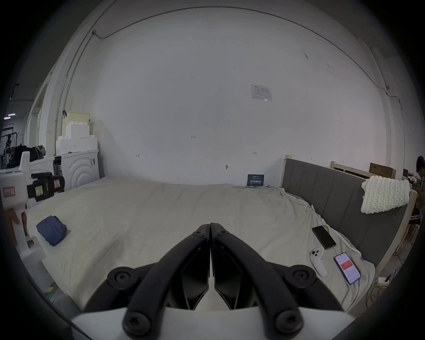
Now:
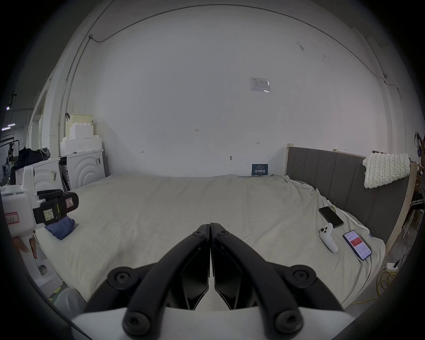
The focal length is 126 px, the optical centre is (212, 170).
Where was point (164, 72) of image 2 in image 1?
[164, 74]
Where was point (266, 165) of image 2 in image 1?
[262, 176]
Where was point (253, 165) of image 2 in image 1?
[249, 175]
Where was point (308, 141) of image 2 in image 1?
[306, 153]
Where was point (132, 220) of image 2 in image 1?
[124, 231]
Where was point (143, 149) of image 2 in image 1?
[139, 153]
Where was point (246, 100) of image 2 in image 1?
[246, 108]
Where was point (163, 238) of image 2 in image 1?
[153, 254]
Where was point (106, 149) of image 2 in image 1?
[101, 150]
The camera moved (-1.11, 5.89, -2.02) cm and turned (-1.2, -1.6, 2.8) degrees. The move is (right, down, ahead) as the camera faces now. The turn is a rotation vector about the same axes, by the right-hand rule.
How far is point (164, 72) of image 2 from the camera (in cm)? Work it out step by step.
Same point in image 1: (164, 74)
Lens distortion: too large to triangulate
Depth by eye: about 107.3 cm
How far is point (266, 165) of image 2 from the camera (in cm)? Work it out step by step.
Same point in image 1: (262, 176)
Lens distortion: small
Corrected for the turn = (262, 176) rotated by (1.2, 1.6, -2.8) degrees = (266, 171)
Shift in y = 171 - 165 = 6 px, too small to triangulate
Depth by eye: about 124.5 cm
